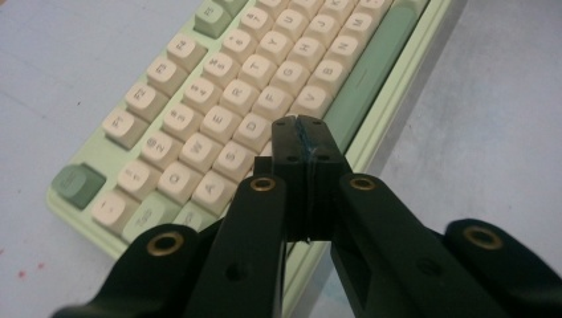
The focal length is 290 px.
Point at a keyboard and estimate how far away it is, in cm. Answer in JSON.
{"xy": [264, 60], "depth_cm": 16.2}
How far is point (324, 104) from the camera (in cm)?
14.8
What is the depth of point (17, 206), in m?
0.19
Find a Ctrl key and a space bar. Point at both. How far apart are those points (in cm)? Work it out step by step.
Ctrl key: pixel (77, 183), depth ≈ 14.3 cm
Space bar: pixel (359, 89), depth ≈ 14.8 cm
Gap in the image plane ≈ 15.1 cm
Depth gap = 14.8 - 14.3 = 0.5 cm
Total distance = √(gap in the image plane² + depth gap²) = √(15.1² + 0.5²) = 15.1 cm
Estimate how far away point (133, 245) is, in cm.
6.0
